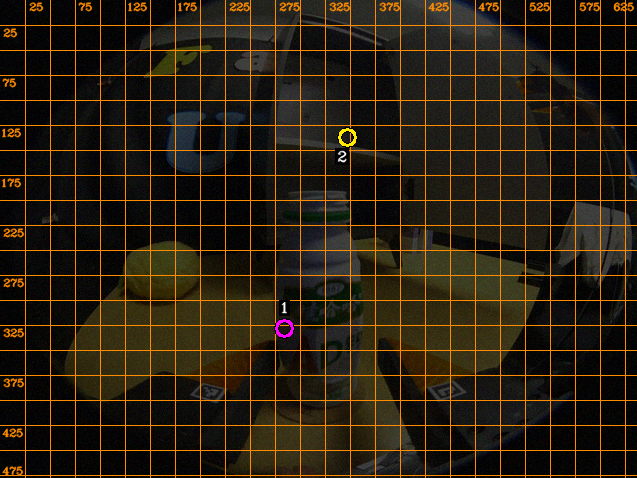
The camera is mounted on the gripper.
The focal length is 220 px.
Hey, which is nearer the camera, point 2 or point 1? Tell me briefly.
The nearer one is point 1.
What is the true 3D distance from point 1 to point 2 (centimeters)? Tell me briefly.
Just about 81 cm.
